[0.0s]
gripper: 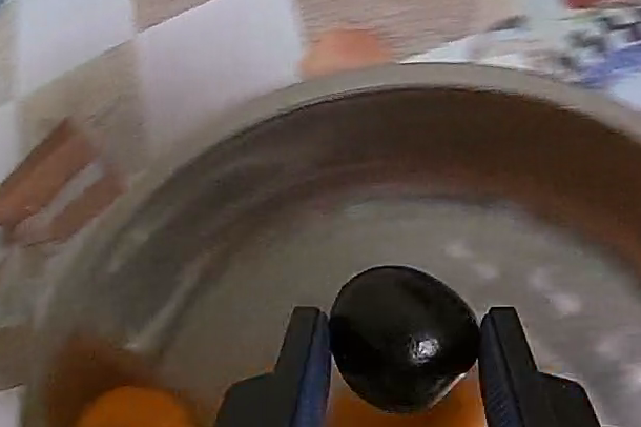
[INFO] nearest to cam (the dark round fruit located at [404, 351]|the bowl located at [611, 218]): the dark round fruit
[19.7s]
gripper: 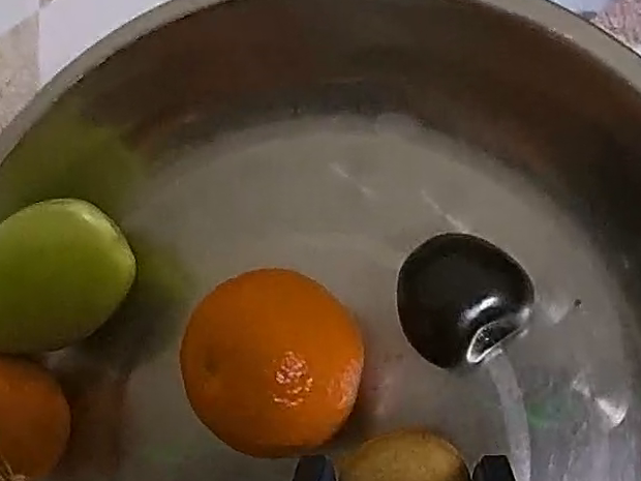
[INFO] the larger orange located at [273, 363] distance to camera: 119 mm
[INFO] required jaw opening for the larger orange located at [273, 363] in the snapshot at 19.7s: 39 mm
